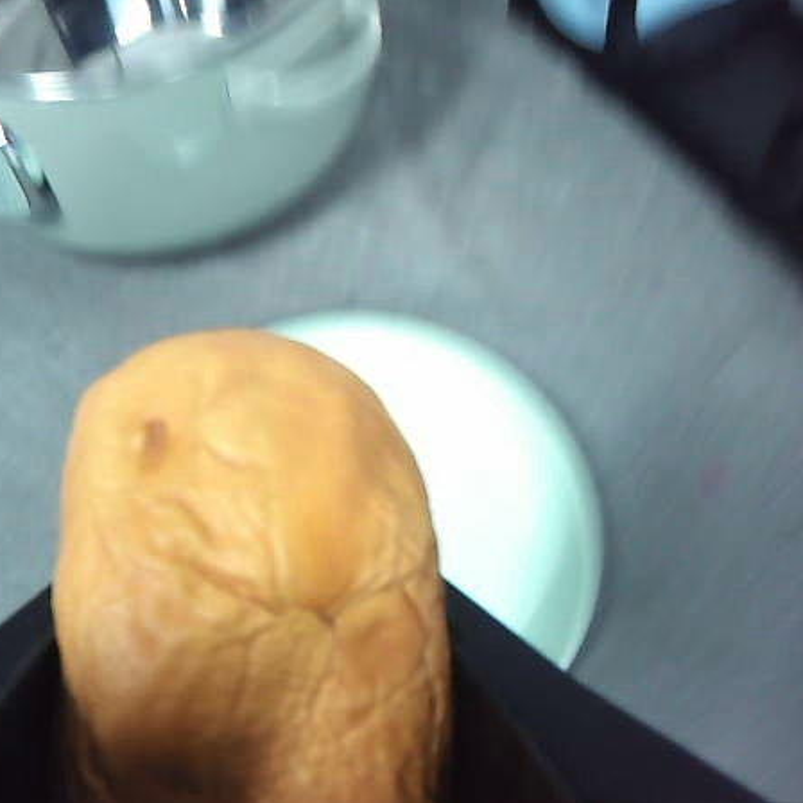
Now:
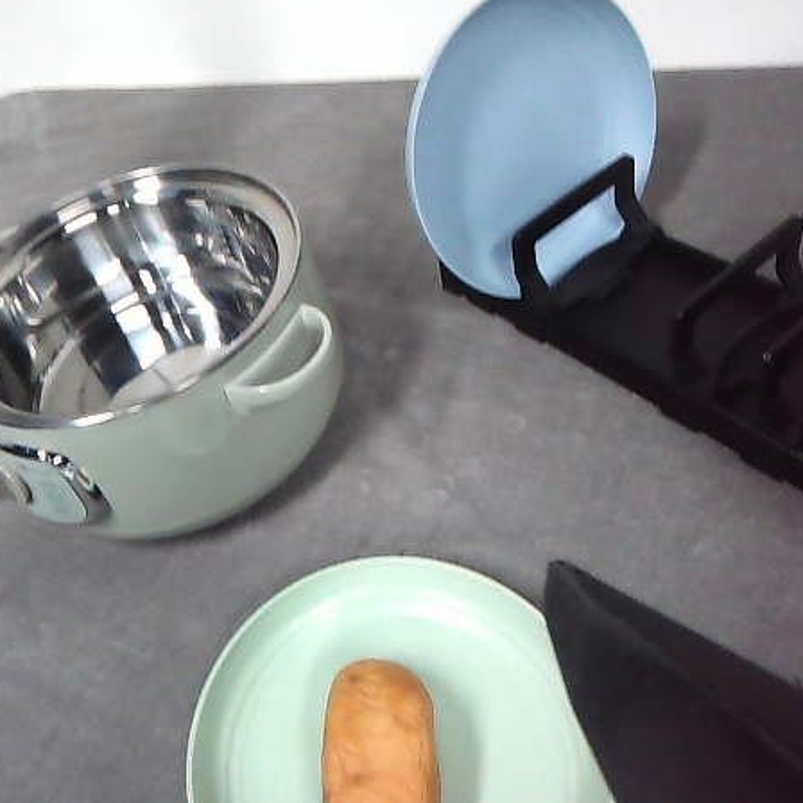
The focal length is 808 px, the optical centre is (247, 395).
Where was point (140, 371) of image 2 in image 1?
[115, 42]
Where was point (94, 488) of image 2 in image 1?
[41, 180]
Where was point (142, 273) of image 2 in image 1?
out of view
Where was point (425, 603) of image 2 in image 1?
[410, 381]
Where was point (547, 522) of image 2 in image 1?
[565, 315]
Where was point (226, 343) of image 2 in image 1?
[232, 30]
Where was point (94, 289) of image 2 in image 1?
out of view
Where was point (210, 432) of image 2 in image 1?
[199, 134]
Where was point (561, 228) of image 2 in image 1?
out of view
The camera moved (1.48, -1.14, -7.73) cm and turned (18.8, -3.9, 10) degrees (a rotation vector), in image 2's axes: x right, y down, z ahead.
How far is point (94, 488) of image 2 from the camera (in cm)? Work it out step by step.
In image 1: (41, 180)
Lens distortion: small
With the camera's turn undone = (41, 180) rotated by (-18.8, 3.9, -10) degrees = (93, 483)
Shift in y = 483 - 488 = -5 px, too small to triangulate
Depth ≈ 46.0 cm
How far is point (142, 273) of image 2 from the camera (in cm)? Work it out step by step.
In image 1: out of view, so can't triangulate
Depth ≈ 58.2 cm
